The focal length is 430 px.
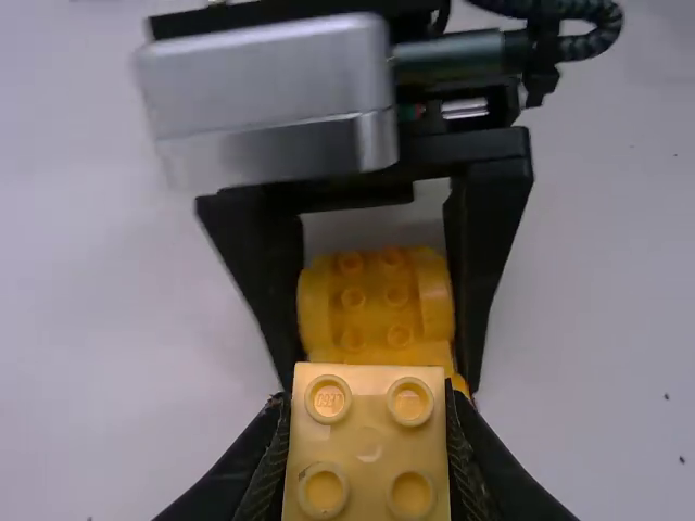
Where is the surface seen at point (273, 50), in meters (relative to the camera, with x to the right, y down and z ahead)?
(-0.013, -0.033, 0.066)

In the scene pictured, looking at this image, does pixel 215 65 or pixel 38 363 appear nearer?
pixel 215 65

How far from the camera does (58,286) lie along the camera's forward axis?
0.21 m

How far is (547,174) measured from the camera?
0.21 m

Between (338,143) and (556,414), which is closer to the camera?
(338,143)

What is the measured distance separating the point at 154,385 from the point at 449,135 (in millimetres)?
153

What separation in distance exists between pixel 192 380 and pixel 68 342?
6.7 centimetres

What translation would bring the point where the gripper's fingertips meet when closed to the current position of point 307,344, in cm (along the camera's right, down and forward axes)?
(-1.8, -0.5, 6.1)

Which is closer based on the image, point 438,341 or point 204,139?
point 204,139

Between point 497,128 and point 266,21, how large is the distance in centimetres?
8.5

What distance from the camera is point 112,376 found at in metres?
0.18

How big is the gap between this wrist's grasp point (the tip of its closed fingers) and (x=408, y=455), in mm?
16

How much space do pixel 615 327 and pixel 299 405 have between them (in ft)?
0.46

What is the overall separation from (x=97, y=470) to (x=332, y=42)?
0.18m

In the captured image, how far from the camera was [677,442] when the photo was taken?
0.479ft

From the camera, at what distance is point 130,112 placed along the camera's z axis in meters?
0.28

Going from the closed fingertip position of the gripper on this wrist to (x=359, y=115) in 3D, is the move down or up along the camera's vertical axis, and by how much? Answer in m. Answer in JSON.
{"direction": "up", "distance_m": 0.059}

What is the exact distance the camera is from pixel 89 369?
18.5 centimetres

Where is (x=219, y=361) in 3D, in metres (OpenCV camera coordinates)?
(-0.058, 0.042, 0.180)

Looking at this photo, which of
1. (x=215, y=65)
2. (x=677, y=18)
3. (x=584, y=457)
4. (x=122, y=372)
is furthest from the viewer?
(x=677, y=18)

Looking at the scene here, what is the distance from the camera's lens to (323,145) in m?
0.07

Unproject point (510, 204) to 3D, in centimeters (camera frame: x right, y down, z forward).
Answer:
(4.5, -1.7, 12.3)

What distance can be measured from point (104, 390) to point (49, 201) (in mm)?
131

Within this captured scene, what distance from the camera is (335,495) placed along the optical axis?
0.266 ft

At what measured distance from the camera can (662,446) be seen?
0.15 metres

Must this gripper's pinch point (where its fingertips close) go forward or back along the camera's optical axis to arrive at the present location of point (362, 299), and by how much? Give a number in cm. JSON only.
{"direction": "forward", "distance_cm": 6.4}

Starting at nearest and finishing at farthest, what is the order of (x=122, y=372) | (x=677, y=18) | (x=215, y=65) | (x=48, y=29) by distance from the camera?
(x=215, y=65)
(x=122, y=372)
(x=677, y=18)
(x=48, y=29)
